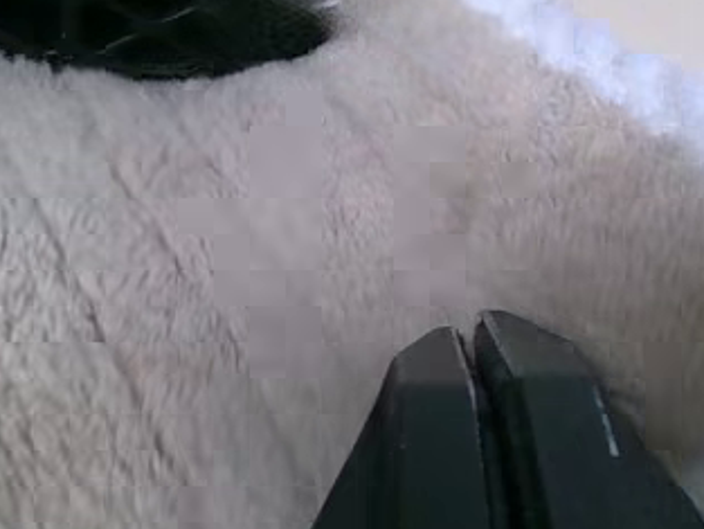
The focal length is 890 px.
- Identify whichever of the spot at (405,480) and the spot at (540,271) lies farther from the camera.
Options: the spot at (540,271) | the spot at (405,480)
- the spot at (540,271)
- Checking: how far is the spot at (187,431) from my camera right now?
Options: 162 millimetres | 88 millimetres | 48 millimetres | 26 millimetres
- 88 millimetres
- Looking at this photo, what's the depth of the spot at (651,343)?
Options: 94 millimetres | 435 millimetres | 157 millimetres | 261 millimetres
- 94 millimetres
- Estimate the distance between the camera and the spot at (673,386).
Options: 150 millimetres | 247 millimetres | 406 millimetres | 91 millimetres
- 91 millimetres
